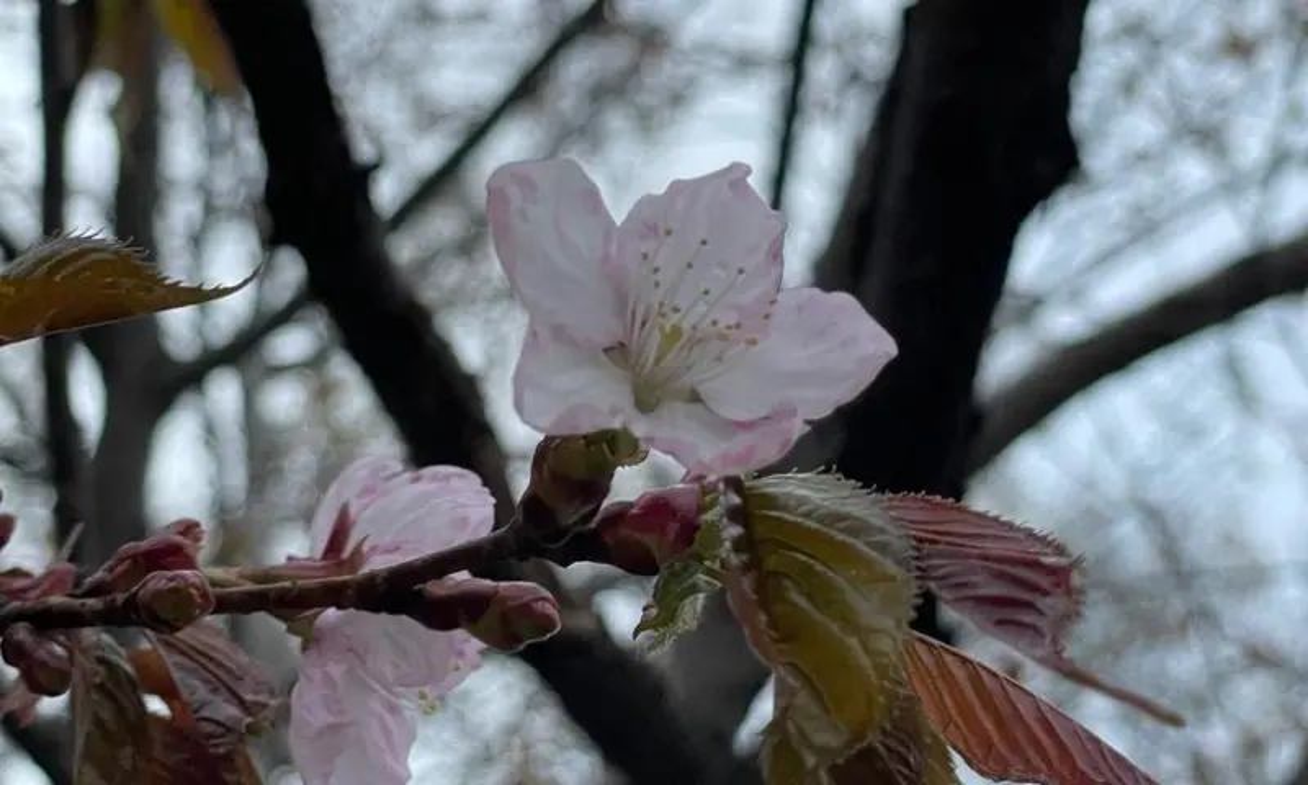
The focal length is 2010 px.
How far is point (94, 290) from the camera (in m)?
0.164
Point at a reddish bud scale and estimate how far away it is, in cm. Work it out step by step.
Location: (491, 610)
Edge pixels: (422, 604), (559, 619)
Apparent span = sqrt((559 - 422)**2 + (619 - 604)**2) = 138 px
Physical span ~ 1.2 cm
Depth = focal length * physical span / apparent span = 2010 * 1.2 / 138 = 17.5 cm
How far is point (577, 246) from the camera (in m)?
0.170
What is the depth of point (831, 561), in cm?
15.3
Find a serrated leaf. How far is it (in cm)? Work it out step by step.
Location: (1004, 584)
Edge pixels: (883, 496), (1178, 725)
Apparent span = sqrt((1178 - 883)**2 + (725 - 496)**2) = 373 px
Physical span ~ 2.9 cm
Depth = focal length * physical span / apparent span = 2010 * 2.9 / 373 = 15.6 cm
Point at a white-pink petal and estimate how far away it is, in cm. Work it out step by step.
Location: (803, 358)
Edge pixels: (707, 403), (878, 324)
Apparent span = sqrt((878 - 707)**2 + (403 - 324)**2) = 188 px
Physical span ~ 1.6 cm
Depth = focal length * physical span / apparent span = 2010 * 1.6 / 188 = 17.1 cm
